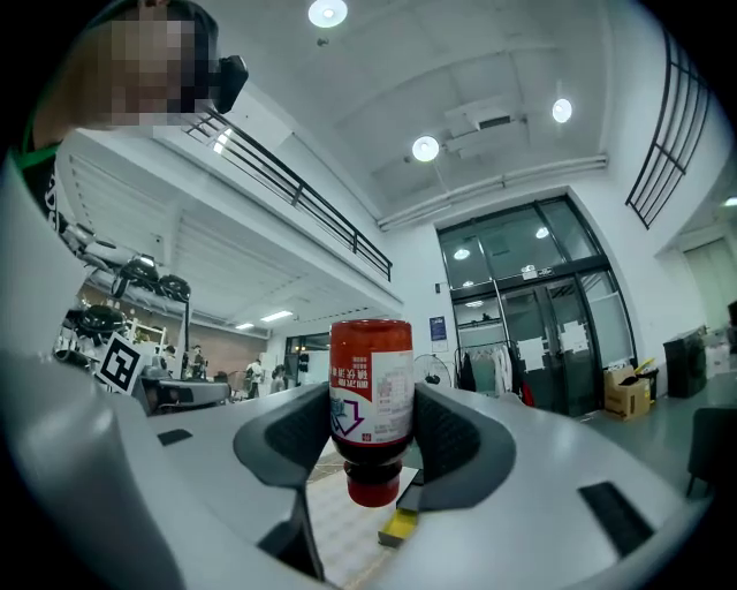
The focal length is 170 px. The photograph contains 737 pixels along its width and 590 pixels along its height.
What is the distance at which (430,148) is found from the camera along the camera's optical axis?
2762 millimetres

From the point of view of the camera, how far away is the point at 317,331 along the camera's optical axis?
538.4 cm

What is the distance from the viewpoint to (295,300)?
12.123 ft

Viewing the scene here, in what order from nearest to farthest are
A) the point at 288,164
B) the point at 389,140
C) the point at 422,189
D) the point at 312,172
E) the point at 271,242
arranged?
1. the point at 271,242
2. the point at 288,164
3. the point at 312,172
4. the point at 389,140
5. the point at 422,189

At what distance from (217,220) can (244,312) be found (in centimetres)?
384.5

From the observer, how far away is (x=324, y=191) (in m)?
2.949

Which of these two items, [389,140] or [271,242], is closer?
[271,242]

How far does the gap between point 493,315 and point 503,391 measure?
151.1 cm

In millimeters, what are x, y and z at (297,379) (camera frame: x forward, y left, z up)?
(5479, 2586, -2742)

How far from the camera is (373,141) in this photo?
330.6 centimetres

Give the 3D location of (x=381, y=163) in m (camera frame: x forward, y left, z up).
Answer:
(3.869, -0.247, 3.601)

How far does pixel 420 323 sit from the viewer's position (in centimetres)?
355.4

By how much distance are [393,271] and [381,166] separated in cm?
286.2

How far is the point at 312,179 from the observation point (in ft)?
8.993

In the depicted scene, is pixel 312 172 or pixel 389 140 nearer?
pixel 312 172

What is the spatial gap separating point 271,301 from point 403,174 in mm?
4644

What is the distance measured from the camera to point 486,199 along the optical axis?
347.3 centimetres

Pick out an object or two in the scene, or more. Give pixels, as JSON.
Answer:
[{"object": "small red bottle", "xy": [371, 396]}]
